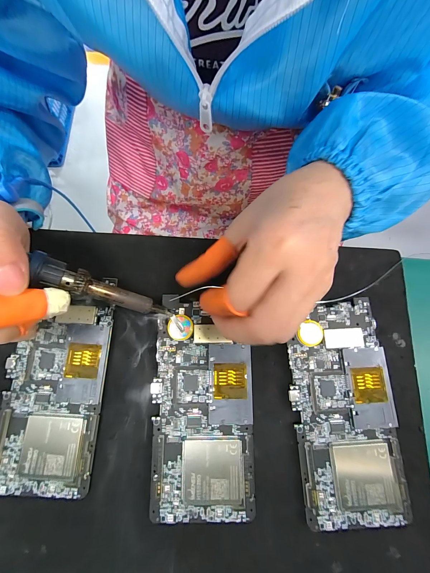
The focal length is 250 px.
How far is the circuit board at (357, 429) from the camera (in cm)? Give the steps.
Edges: (321, 303), (355, 529)
True size: about 16.9 cm
Size in pixels = sqrt((355 - 321)^2 + (529 - 303)^2) = 229 px
Depth = focal length * true size / size in pixels = 250 * 16.9 / 229 = 18.4 cm
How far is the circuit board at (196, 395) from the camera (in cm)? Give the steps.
Edges: (195, 301), (193, 522)
True size: about 16.4 cm
Size in pixels = sqrt((195 - 193)^2 + (522 - 301)^2) = 221 px
Depth = focal length * true size / size in pixels = 250 * 16.4 / 221 = 18.6 cm
